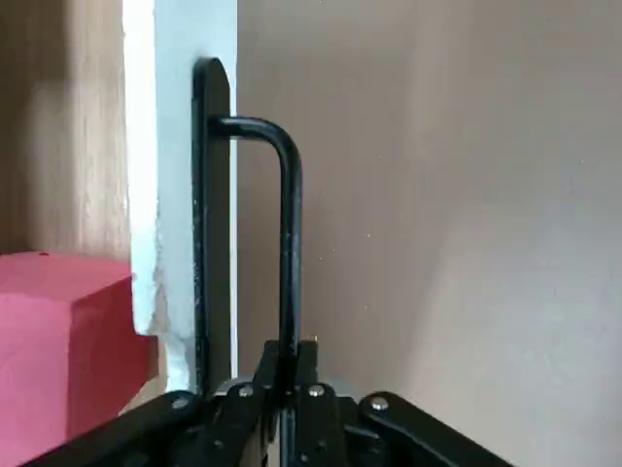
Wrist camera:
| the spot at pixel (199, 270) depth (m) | 0.137 |
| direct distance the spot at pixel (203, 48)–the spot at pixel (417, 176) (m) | 0.196 |
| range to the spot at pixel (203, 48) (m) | 0.136 |
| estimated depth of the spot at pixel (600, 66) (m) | 0.276 |
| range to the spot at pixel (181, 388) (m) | 0.135 |
